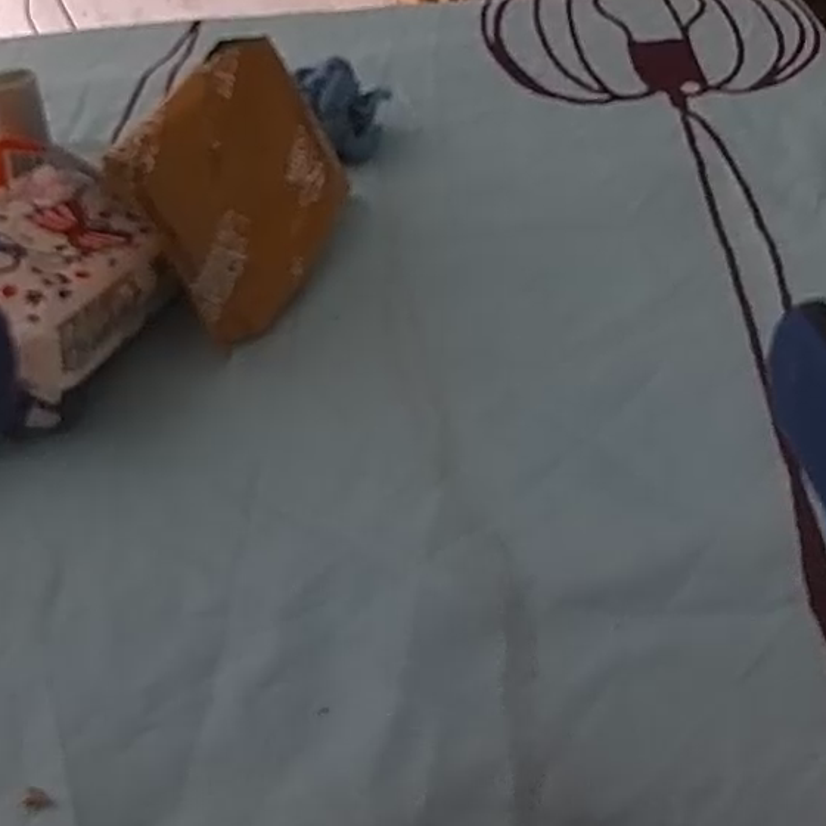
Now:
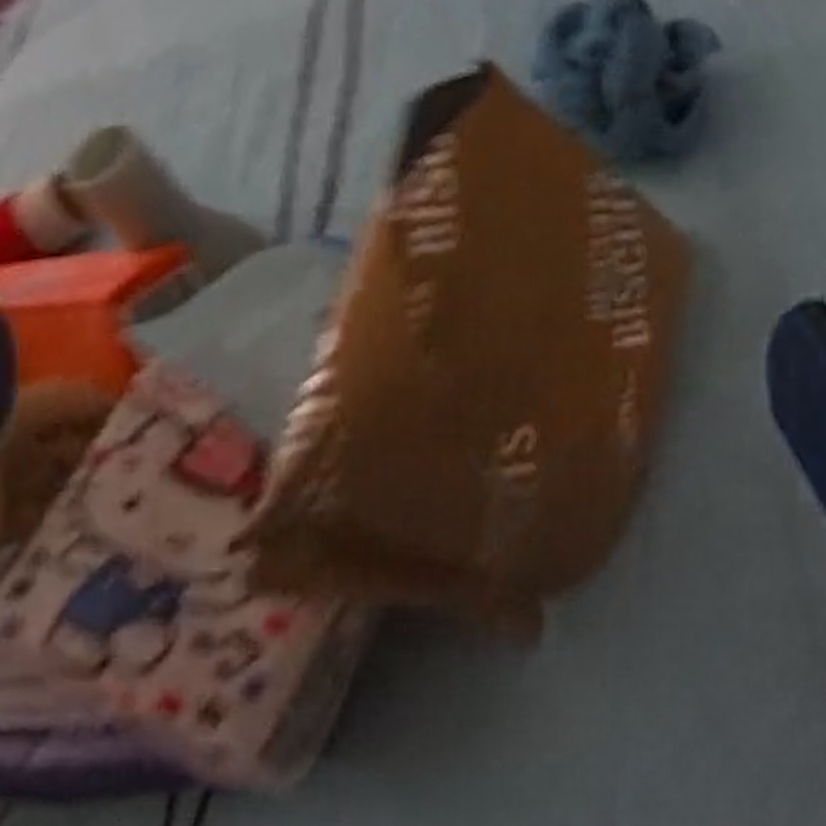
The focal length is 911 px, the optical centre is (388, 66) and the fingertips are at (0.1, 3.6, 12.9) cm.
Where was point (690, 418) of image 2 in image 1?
[333, 276]
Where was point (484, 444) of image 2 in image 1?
[219, 212]
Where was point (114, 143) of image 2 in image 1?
[18, 75]
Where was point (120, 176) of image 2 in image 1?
[19, 90]
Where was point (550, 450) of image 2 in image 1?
[253, 241]
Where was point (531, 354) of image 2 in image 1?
[254, 173]
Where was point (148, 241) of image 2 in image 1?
[22, 139]
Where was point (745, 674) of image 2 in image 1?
[355, 393]
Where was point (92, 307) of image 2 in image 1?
out of view
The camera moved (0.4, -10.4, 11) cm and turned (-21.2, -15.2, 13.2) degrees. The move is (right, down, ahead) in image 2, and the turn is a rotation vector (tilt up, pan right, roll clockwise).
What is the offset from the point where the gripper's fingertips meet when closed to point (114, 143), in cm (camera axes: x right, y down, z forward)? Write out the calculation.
In image 1: (18, 75)
Lens distortion: noticeable, but triangulation still works here
Corrected for the turn = (18, 75) rotated by (21.2, 15.2, -13.2) degrees = (239, -206)
Parallax in y = -206 − 143 = -349 px
Pixels from centre = -206 − 66 = -272 px
Depth = (focal length × move down − pixels from centre × move ahead) ÷ parallax = (911 × (-10.4) − (-272) × 11) ÷ (-349) = (-9474.4 − (-2992)) ÷ (-349) = -6482.4 ÷ (-349) = 18.6 cm
Right of the camera ≈ -5.8 cm
Down from the camera ≈ 1.6 cm
From the fingertips = (right, down, depth) − fingertips = (-5.8, 1.6, 18.6) − (0.1, 3.6, 12.9) = (-5.9, -2.0, 5.7) cm
Is that point where the fingertips would close? no
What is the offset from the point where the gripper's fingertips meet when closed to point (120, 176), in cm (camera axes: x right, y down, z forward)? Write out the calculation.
In image 1: (19, 90)
Lens distortion: noticeable, but triangulation still works here
Corrected for the turn = (19, 90) rotated by (21.2, 15.2, -13.2) degrees = (245, -192)
Parallax in y = -192 − 176 = -368 px
Pixels from centre = -192 − 66 = -258 px
Depth = (focal length × move down − pixels from centre × move ahead) ÷ parallax = (911 × (-10.4) − (-258) × 11) ÷ (-368) = (-9474.4 − (-2838)) ÷ (-368) = -6636.4 ÷ (-368) = 18.0 cm
Right of the camera ≈ -5.5 cm
Down from the camera ≈ 2.3 cm
From the fingertips = (right, down, depth) − fingertips = (-5.5, 2.3, 18.0) − (0.1, 3.6, 12.9) = (-5.6, -1.3, 5.1) cm
Is that point where the fingertips would close? no
